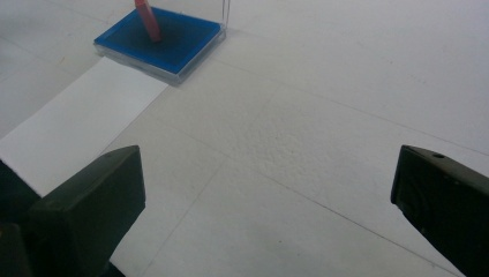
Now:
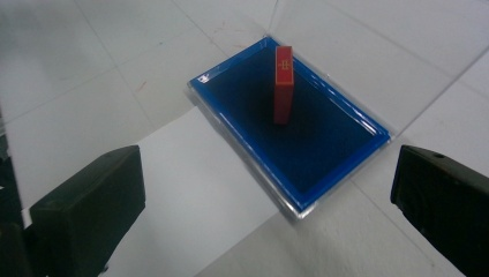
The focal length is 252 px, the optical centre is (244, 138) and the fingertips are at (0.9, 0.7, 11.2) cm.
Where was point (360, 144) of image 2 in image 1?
[205, 35]
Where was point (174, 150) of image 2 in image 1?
[95, 82]
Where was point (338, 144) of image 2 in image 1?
[193, 39]
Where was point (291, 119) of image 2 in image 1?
[164, 38]
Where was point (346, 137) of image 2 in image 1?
[197, 35]
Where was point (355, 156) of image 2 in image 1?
[203, 40]
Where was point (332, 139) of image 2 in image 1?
[189, 38]
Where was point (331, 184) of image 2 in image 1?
[192, 55]
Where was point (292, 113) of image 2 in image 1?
[162, 33]
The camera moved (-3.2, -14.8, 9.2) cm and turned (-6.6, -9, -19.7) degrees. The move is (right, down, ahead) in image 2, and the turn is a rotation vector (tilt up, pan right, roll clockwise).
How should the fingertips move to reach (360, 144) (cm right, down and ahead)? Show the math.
Match in image 1: (205, 35)
Lens distortion: small
With the camera's turn undone = (205, 35) rotated by (6.6, 9, 19.7) degrees = (287, -1)
Shift in y = -1 - 144 = -145 px
Pixels from centre = -1 - 138 = -139 px
Depth = (focal length * move down - pixels from centre * move ahead) / shift = (252 * (-14.8) - (-139) * 9.2) / (-145) = (-3729.6 - (-1278.8)) / (-145) = -2450.8 / (-145) = 16.9 cm
Right of the camera ≈ 7.9 cm
Down from the camera ≈ 0.5 cm
Offset = (right, down, depth) - fingertips = (7.9, 0.5, 16.9) - (0.9, 0.7, 11.2) = (7.0, -0.2, 5.7) cm
Between the fingers? no
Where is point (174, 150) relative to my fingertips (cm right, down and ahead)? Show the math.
Match in image 1: (95, 82)
Lens distortion: small
With the camera's turn undone = (95, 82) rotated by (6.6, 9, 19.7) degrees = (169, 16)
Shift in y = 16 - 150 = -134 px
Pixels from centre = 16 - 138 = -122 px
Depth = (focal length * move down - pixels from centre * move ahead) / shift = (252 * (-14.8) - (-122) * 9.2) / (-134) = (-3729.6 - (-1122.4)) / (-134) = -2607.2 / (-134) = 19.5 cm
Right of the camera = (x - centre x) * depth / focal length = (174 - 244) * 19.5 / 252 = -5.4 cm
Down from the camera = (y - centre y) * depth / focal length = (150 - 138) * 19.5 / 252 = 0.9 cm
Offset = (right, down, depth) - fingertips = (-5.4, 0.9, 19.5) - (0.9, 0.7, 11.2) = (-6.3, 0.2, 8.3) cm
Between the fingers? no
